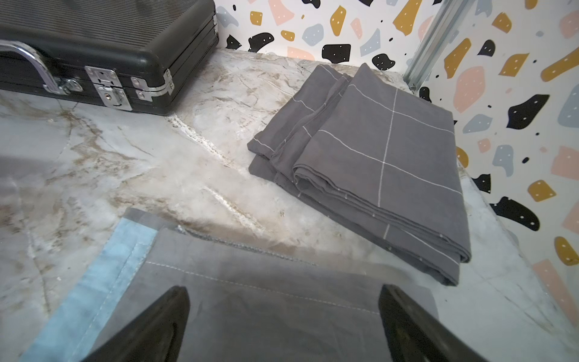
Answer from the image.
Q: how much do we shift the wrist sideways to center the fingers on the blue cloth at (x=67, y=337)
A) right 4.9 inches
B) left 4.9 inches
A: B) left 4.9 inches
Q: What's the left-right, up-down, front-back correction to get the jaws on the grey cloth at (x=365, y=156)?
A) left 3.2 inches, up 0.5 inches, forward 5.5 inches
B) right 3.2 inches, up 0.5 inches, forward 5.5 inches
A: B) right 3.2 inches, up 0.5 inches, forward 5.5 inches
Q: Which way, up or down in its own camera frame, should the end effector shift to point directly at the blue cloth at (x=67, y=337)?
A) down
B) up
A: A) down
